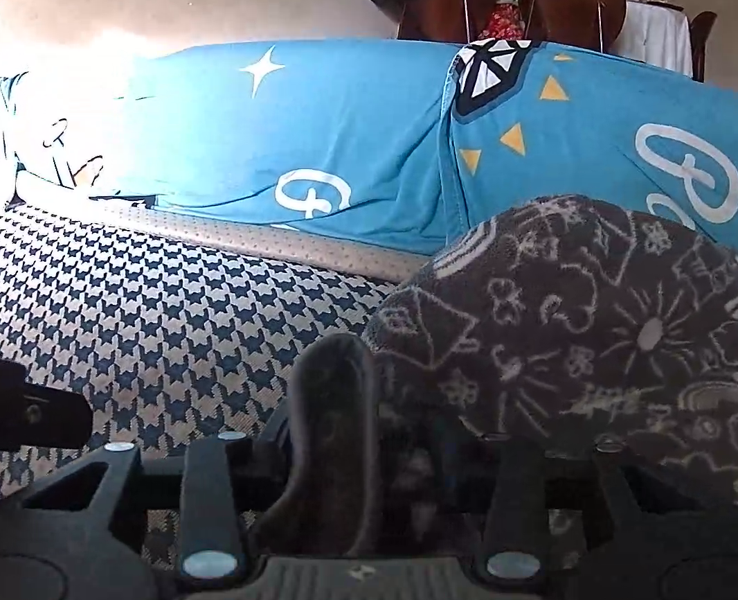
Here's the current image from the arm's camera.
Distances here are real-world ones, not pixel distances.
Q: How far would I have to move to get from the spot at (661, 312) to the spot at (385, 142) in a straight line? Roughly is fine. Use a full sentence.
A: A string stretched from the spot at (661, 312) to the spot at (385, 142) would measure 0.25 m.
Q: Tell me if the spot at (661, 312) is nearer to the camera than 0.1 m. True or false?
A: false
Q: What is the true 3D distance from the spot at (227, 214) to the spot at (541, 309)? Roughly is fine. Use a full sentence.
A: distance from the spot at (227, 214) to the spot at (541, 309) is roughly 0.33 m
Q: Which sits closer to the camera, the spot at (24, 480) or the spot at (385, 142), in this frame? Use a full sentence.
A: In the comparison between the spot at (24, 480) and the spot at (385, 142), the closer to the camera is the spot at (24, 480).
Q: Let me check the distance from the spot at (186, 44) to the spot at (363, 300). Roughly is fine. Use a full sentence.
A: Between the spot at (186, 44) and the spot at (363, 300), the distance is 1.14 m.
Q: What's the depth to the spot at (227, 214)? Roughly is fine. Use a full sentence.
A: The photo places the spot at (227, 214) at a depth of 0.46 m.
Q: In this image, is the spot at (363, 300) over 0.74 m away from the camera? True or false?
A: false
